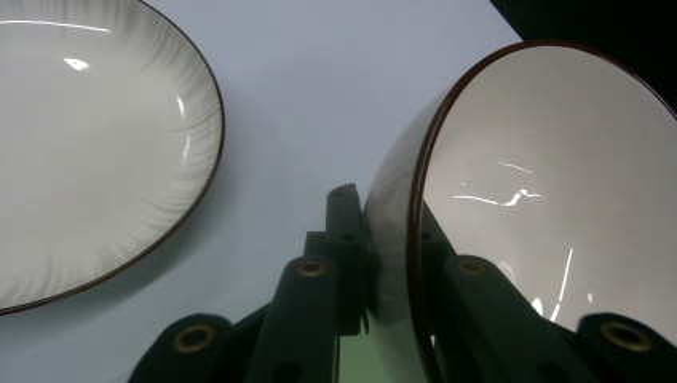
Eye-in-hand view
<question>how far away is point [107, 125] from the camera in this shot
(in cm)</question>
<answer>18.8</answer>
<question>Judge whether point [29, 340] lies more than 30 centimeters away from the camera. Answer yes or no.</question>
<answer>no</answer>
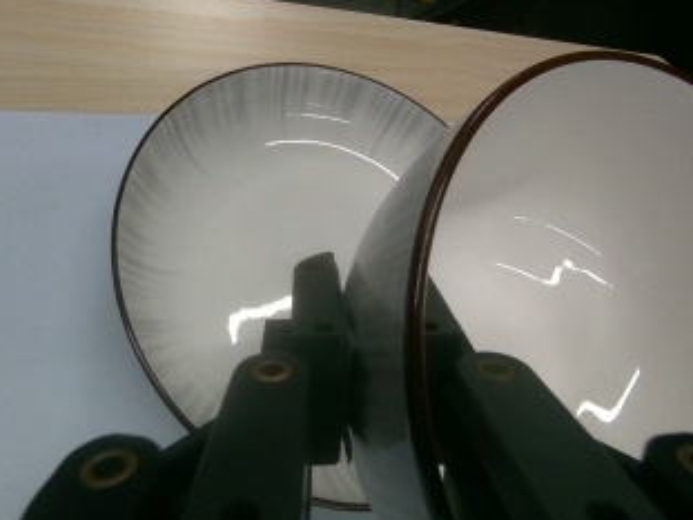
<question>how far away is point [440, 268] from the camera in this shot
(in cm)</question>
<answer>12.8</answer>
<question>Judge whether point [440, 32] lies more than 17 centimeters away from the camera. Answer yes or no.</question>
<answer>yes</answer>
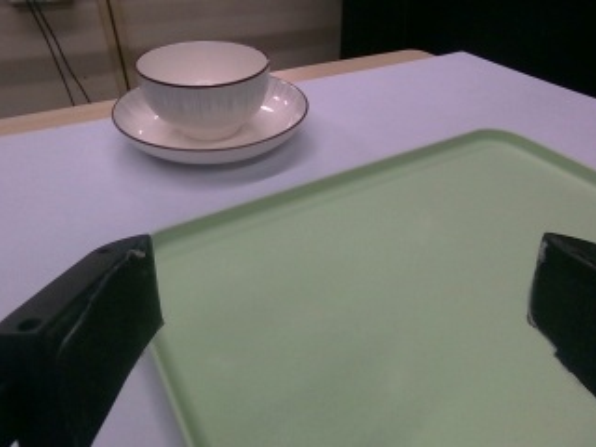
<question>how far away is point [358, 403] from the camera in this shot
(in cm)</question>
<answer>19.2</answer>
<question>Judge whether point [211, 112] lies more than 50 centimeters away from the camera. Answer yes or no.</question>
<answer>no</answer>
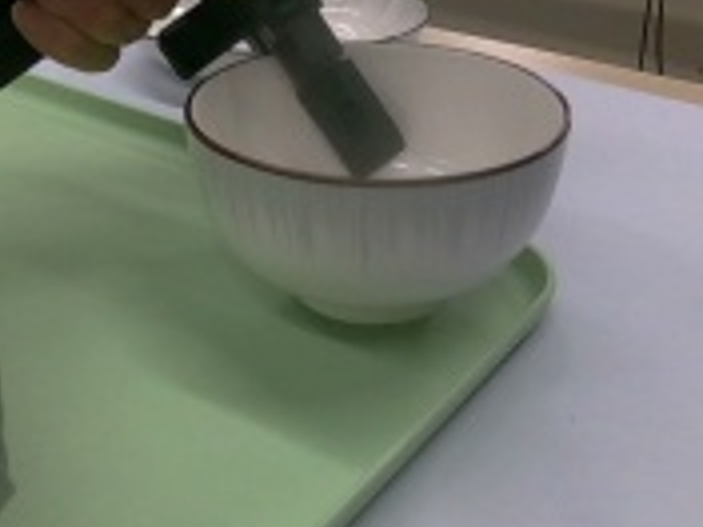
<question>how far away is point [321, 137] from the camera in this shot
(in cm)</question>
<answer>31.0</answer>
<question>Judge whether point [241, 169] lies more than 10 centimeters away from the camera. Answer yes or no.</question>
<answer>yes</answer>
